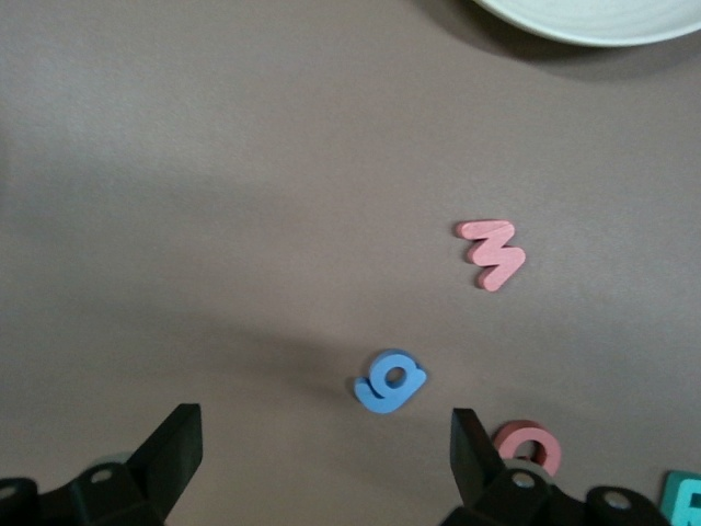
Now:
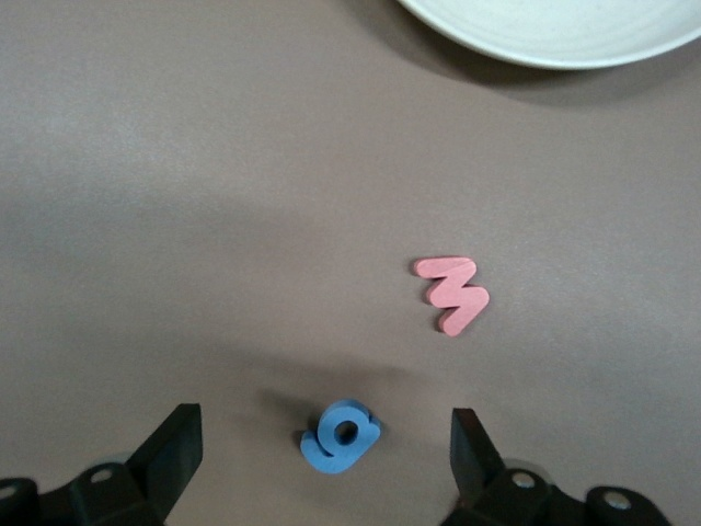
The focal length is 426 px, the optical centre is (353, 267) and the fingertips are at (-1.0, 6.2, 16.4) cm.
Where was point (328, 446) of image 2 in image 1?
[379, 390]
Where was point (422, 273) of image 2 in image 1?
[465, 235]
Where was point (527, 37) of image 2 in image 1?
[566, 15]
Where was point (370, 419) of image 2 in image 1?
[417, 365]
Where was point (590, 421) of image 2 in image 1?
[611, 367]
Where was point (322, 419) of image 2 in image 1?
[373, 366]
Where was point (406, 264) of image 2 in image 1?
[450, 227]
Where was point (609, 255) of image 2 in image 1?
[633, 219]
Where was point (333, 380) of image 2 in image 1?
[382, 332]
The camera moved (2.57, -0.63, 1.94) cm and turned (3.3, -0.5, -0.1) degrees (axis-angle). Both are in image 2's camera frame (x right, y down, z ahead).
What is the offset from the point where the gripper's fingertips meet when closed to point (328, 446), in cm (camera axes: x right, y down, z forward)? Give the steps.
In image 1: (379, 390)
Lens distortion: small
Without the rotation = (379, 390) rotated by (-3.3, 0.5, 0.1) degrees = (383, 417)
Parallax in x = 383 - 328 = 55 px
Pixels from centre = 383 - 353 = 30 px
Depth = (focal length * move right - pixels from centre * move ahead) / parallax = (426 * 2.57 - 30 * 1.94) / 55 = (1094.82 - 58.2) / 55 = 1036.62 / 55 = 18.8 cm
Right of the camera = (x - centre x) * depth / focal length = (328 - 353) * 18.8 / 426 = -1.1 cm
Down from the camera = (y - centre y) * depth / focal length = (446 - 267) * 18.8 / 426 = 7.9 cm
Offset = (right, down, depth) - fingertips = (-1.1, 7.9, 18.8) - (-1.0, 6.2, 16.4) = (-0.1, 1.7, 2.4) cm
Between the fingers? no
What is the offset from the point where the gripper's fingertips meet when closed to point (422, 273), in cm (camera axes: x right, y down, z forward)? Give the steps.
In image 1: (465, 235)
Lens distortion: small
Without the rotation = (465, 235) rotated by (-3.3, 0.5, 0.1) degrees = (469, 260)
Parallax in x = 469 - 422 = 47 px
Pixels from centre = 469 - 353 = 116 px
Depth = (focal length * move right - pixels from centre * move ahead) / parallax = (426 * 2.57 - 116 * 1.94) / 47 = (1094.82 - 225.04) / 47 = 869.78 / 47 = 18.5 cm
Right of the camera = (x - centre x) * depth / focal length = (422 - 353) * 18.5 / 426 = 3.0 cm
Down from the camera = (y - centre y) * depth / focal length = (273 - 267) * 18.5 / 426 = 0.3 cm
Offset = (right, down, depth) - fingertips = (3.0, 0.3, 18.5) - (-1.0, 6.2, 16.4) = (4.0, -5.9, 2.1) cm
Between the fingers? no
